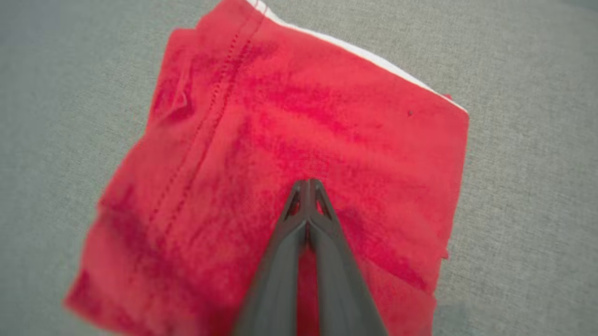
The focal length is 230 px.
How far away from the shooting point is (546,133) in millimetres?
150

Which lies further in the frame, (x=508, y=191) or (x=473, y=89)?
(x=473, y=89)

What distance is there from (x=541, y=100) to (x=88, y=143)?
0.350 meters

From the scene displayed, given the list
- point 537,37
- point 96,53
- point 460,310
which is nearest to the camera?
point 460,310

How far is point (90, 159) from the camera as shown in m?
0.181

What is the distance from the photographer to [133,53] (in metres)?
0.200

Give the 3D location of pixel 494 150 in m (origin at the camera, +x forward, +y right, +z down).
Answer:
(0.150, 0.131, -0.011)

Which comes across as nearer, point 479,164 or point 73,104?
point 479,164

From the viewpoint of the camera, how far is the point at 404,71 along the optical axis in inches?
6.72

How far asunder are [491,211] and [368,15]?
0.174m

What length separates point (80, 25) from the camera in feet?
0.720

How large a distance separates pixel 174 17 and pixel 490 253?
1.000 feet

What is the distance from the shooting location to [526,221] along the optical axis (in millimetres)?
138

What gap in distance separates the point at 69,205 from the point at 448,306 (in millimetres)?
279

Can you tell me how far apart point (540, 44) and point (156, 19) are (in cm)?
33.1

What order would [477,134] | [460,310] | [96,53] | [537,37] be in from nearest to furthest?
[460,310] < [477,134] < [537,37] < [96,53]

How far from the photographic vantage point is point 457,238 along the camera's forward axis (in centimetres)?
13.9

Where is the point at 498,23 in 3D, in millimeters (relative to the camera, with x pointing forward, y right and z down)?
(183, 166, -120)

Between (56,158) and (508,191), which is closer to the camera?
(508,191)

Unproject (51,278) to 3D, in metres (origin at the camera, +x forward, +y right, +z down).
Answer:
(0.170, -0.194, 0.088)

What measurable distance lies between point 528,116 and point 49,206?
1.217 ft

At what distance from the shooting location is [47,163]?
0.612ft

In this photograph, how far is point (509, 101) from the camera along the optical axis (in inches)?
6.24
